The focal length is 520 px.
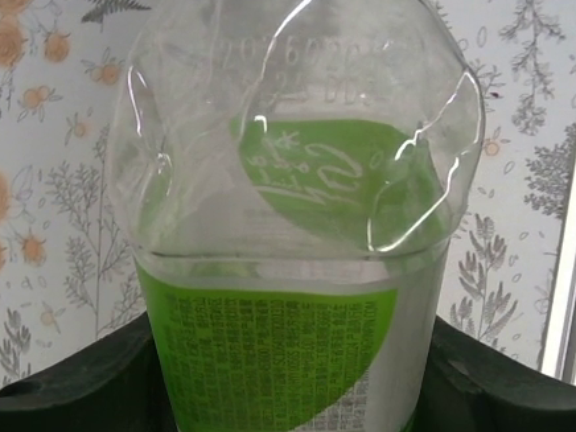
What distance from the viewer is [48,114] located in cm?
35.3

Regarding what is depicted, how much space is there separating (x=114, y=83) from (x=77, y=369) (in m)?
0.291

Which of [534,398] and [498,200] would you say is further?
[498,200]

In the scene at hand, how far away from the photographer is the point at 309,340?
0.076 m

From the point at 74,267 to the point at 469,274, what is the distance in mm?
258

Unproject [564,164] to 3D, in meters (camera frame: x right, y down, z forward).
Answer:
(0.158, -0.029, 0.293)

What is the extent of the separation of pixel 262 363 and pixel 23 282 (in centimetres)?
33.7

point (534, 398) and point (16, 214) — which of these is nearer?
point (534, 398)

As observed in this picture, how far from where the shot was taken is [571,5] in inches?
11.38

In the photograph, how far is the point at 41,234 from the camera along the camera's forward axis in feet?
1.173

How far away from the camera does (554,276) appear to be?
296mm

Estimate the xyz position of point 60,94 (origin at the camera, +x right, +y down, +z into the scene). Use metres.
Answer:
(-0.154, -0.082, 0.351)

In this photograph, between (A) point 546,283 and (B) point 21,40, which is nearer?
(A) point 546,283

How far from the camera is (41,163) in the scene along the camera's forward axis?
355mm

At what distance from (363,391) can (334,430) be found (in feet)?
0.035

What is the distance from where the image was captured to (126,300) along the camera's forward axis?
1.139 ft

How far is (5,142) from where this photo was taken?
1.181 ft
